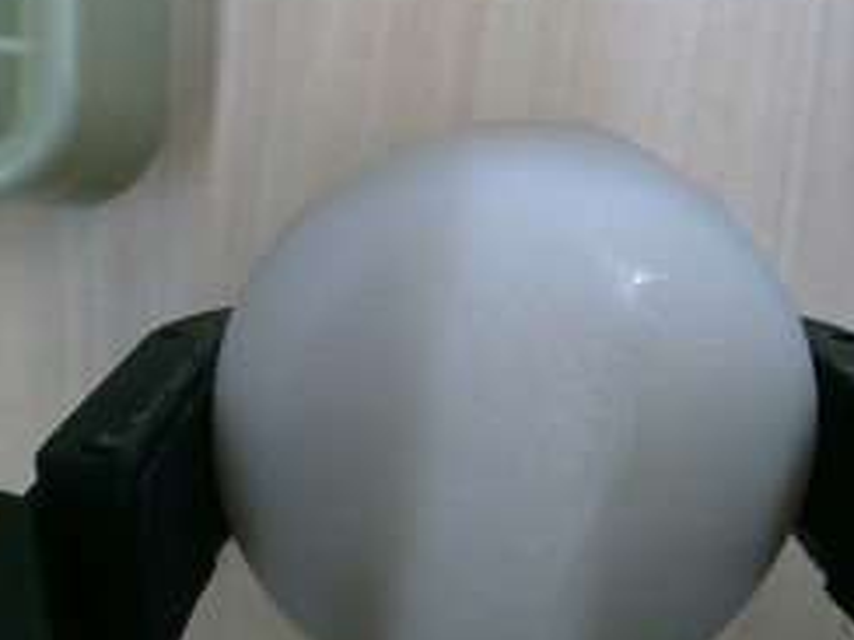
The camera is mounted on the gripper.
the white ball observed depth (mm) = 73
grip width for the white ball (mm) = 62
